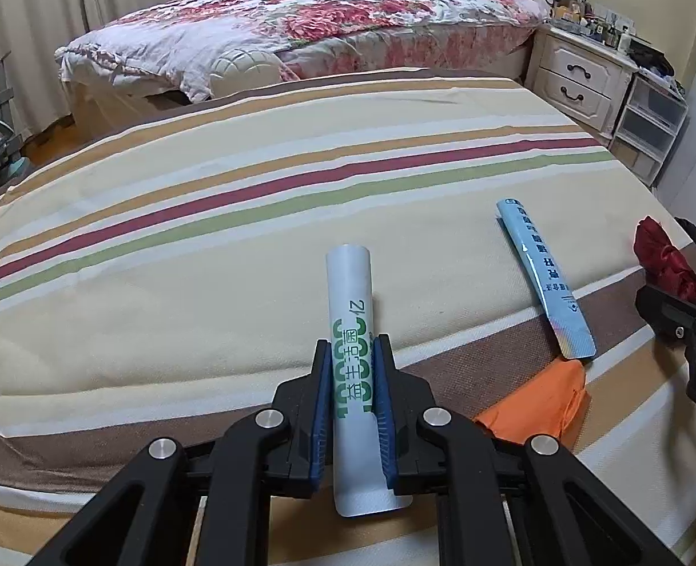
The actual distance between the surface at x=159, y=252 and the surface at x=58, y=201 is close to one hundred thirty-three millimetres.
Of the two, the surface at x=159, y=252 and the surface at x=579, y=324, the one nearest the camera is the surface at x=579, y=324.
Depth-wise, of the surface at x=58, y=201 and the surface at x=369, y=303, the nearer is the surface at x=369, y=303.
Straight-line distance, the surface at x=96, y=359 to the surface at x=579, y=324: two hundred nine millimetres.
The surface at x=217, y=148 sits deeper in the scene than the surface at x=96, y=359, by ninety-two millimetres.
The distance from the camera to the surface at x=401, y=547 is eighty-eight millimetres.
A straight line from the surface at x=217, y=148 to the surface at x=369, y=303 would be one hundred sixty-seven millimetres long.
